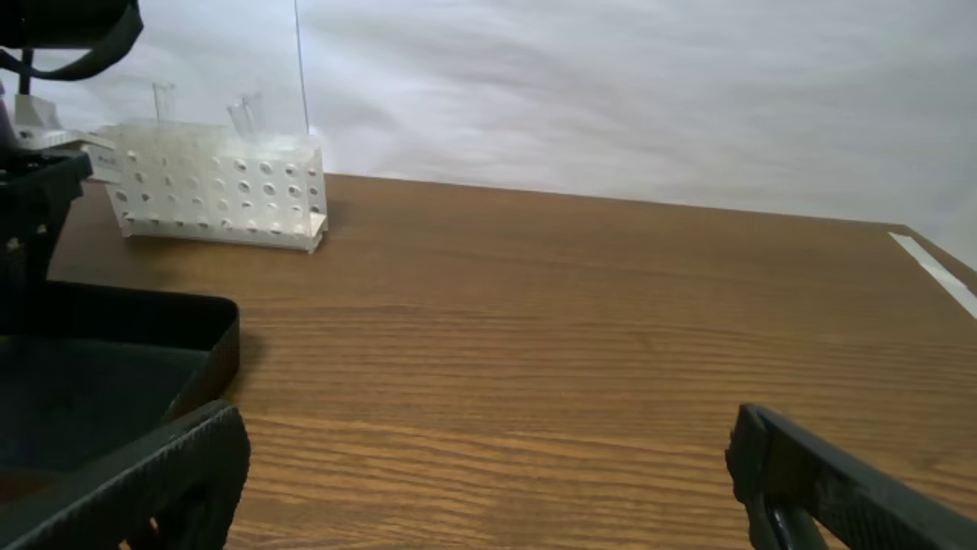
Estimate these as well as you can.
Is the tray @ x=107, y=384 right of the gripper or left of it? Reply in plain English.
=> To grasp the tray @ x=107, y=384, the jaws have to slide left.
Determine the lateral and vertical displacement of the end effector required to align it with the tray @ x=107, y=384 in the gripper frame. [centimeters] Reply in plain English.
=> Aligning the claw with the tray @ x=107, y=384 in the gripper's frame takes 24.2 centimeters to the left and 13.2 centimeters down.
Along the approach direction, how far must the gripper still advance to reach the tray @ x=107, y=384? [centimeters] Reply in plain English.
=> The approach-axis offset between the TCP and the tray @ x=107, y=384 is 16.6 centimeters.
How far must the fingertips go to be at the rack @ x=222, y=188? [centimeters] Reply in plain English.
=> The rack @ x=222, y=188 sits 42.1 centimeters from the gripper's fingertips.
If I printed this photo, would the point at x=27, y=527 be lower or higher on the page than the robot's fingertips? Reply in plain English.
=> The point at x=27, y=527 is lower in the photo.
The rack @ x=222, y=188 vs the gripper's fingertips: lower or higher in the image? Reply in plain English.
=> In the image, the rack @ x=222, y=188 appears higher than the gripper's fingertips.
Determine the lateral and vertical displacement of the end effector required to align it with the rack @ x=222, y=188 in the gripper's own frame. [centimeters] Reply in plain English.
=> The sideways and vertical offset from the gripper's axis to the rack @ x=222, y=188 is 23.7 centimeters to the left and 6.2 centimeters down.
